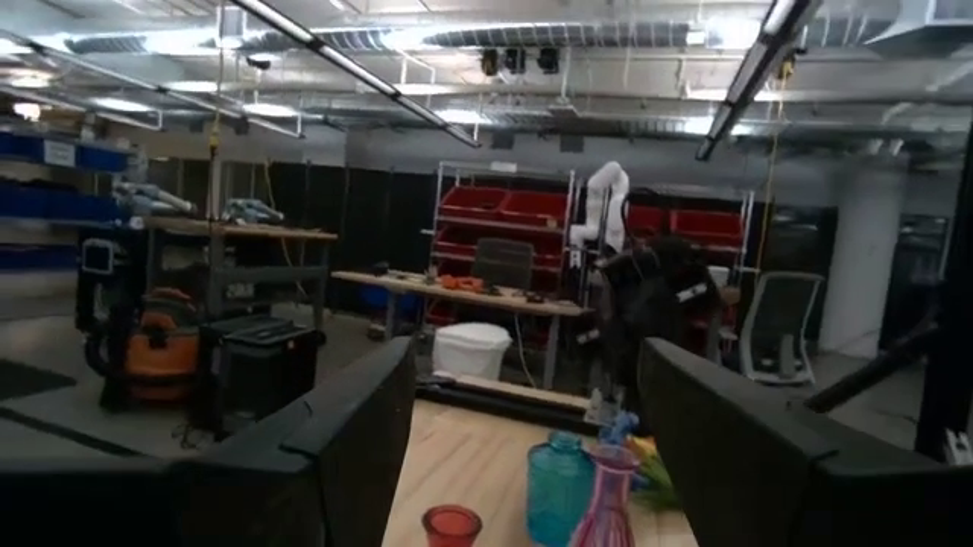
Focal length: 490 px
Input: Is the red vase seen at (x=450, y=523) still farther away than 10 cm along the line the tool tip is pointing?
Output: yes
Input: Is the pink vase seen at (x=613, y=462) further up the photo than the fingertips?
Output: No.
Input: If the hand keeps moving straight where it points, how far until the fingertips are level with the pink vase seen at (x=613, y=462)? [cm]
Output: Estimated 17.8 cm.
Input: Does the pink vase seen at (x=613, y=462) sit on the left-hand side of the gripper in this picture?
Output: no
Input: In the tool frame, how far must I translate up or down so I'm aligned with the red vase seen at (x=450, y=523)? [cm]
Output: You'd move 19.5 cm down.
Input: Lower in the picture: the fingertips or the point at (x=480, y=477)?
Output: In the picture, the point at (x=480, y=477) appears lower than the fingertips.
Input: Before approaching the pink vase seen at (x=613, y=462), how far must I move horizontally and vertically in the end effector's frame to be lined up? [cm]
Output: It's 7.4 cm right and 18.0 cm down.
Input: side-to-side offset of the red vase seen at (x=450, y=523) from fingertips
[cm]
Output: My estimate is 3.5 cm left.
